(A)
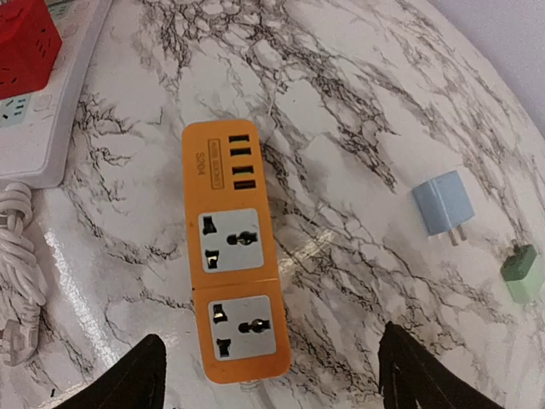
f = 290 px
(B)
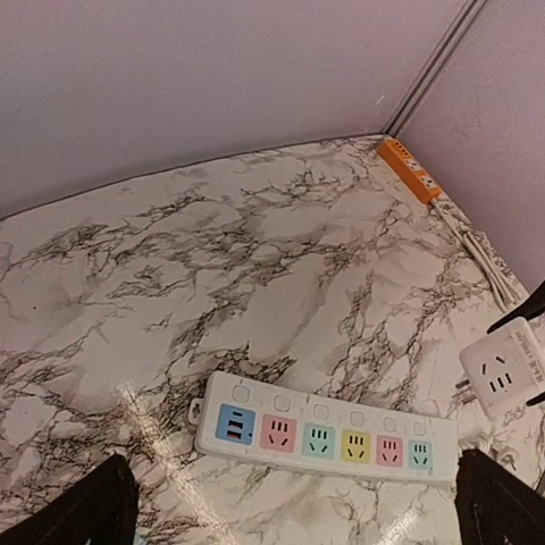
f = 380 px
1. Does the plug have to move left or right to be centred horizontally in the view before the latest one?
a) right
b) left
b) left
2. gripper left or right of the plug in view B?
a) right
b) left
b) left
